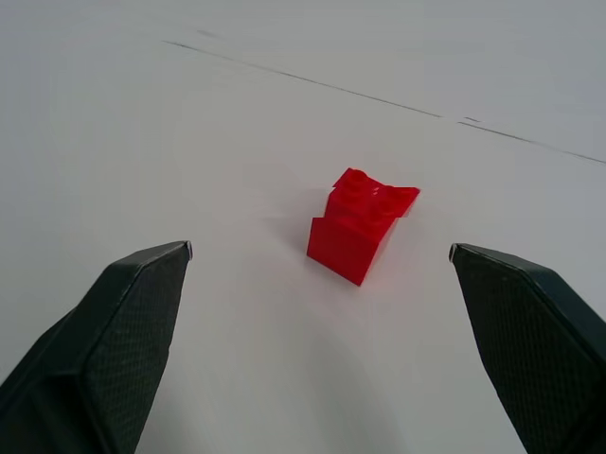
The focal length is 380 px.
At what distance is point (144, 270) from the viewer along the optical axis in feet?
0.23

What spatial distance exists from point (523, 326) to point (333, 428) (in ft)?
0.24

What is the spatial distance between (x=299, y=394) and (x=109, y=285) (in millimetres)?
82

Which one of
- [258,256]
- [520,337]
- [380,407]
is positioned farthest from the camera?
[258,256]

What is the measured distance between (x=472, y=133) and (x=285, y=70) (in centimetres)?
14.3

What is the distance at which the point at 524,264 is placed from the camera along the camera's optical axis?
75 mm

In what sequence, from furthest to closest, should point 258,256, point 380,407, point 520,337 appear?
point 258,256 → point 380,407 → point 520,337

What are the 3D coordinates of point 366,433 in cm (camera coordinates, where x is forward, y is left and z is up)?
(11.5, -2.1, -6.4)

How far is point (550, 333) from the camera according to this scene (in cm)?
6.2

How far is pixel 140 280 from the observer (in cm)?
7.0

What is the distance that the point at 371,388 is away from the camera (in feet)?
0.41

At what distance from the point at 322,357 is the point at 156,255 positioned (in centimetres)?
8.0

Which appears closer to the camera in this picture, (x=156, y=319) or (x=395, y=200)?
(x=156, y=319)

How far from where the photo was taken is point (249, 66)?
0.942 feet

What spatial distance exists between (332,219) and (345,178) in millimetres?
20

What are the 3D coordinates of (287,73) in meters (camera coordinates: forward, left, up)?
(0.281, 0.008, 0.116)

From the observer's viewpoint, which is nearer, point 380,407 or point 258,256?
point 380,407

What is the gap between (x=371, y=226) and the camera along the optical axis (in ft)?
0.46

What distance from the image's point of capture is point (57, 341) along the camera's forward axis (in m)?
0.06

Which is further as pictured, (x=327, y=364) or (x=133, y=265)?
(x=327, y=364)

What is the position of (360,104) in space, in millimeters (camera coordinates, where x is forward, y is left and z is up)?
(259, -43, 85)

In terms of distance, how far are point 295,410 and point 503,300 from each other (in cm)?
7.7

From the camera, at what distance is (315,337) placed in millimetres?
143
